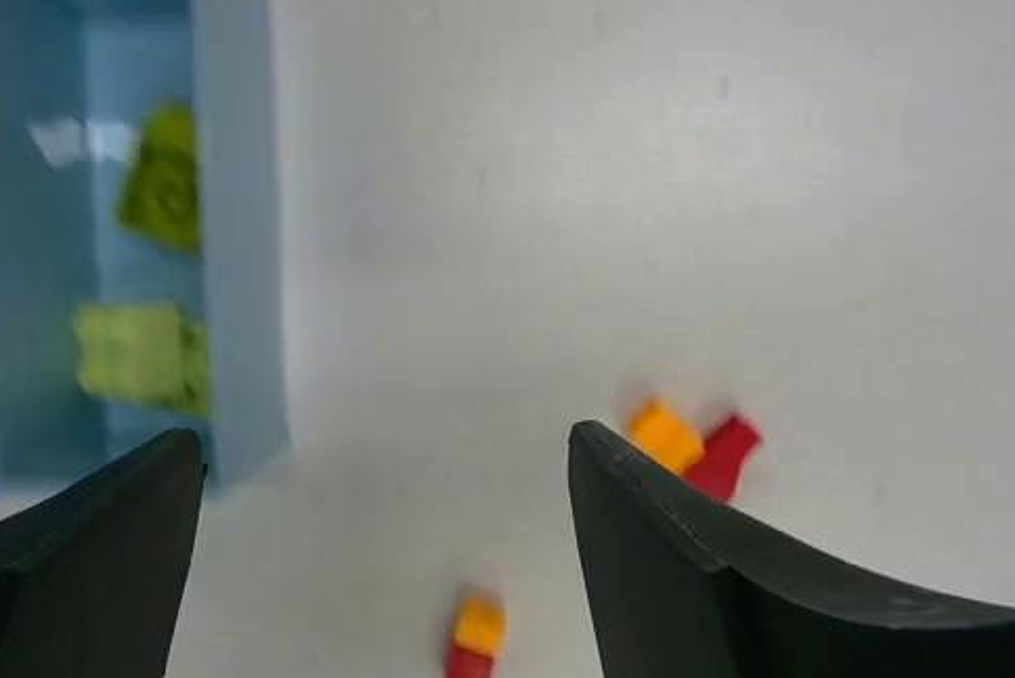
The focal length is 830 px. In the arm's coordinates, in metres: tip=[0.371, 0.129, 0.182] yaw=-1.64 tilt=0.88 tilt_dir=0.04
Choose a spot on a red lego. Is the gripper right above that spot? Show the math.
Red lego: pixel (728, 446)
Going straight down, the gripper lands at: (458, 388)
Gap right in the image ~ 0.092 m
Gap up in the image ~ -0.020 m
Image right, in the arm's axes = (cos(yaw), sin(yaw)) = (cos(-1.64), sin(-1.64)) = (-0.069, -0.998)
Image up, in the arm's axes = (-sin(yaw), cos(yaw)) = (0.998, -0.069)
Move = gap right * image right + gap up * image up = 0.092 * (-0.069, -0.998) + (-0.020) * (0.998, -0.069) = (-0.026, -0.090) m
New position = tip + move = (0.371, 0.129) + (-0.026, -0.090) = (0.345, 0.039) m
Length of the move = sqrt((-0.026)**2 + (-0.090)**2) = 0.094 m
Lined up (within 0.02 m)? 0.094 >= 0.02, so no
